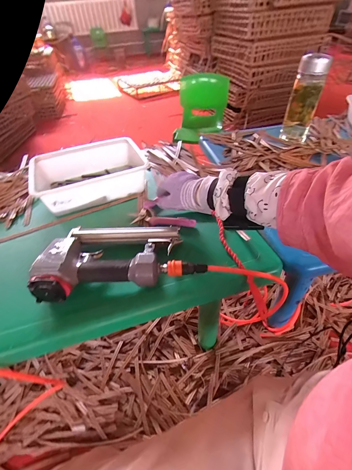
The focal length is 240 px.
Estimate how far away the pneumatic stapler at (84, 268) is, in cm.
41.7
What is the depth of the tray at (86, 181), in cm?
61.4
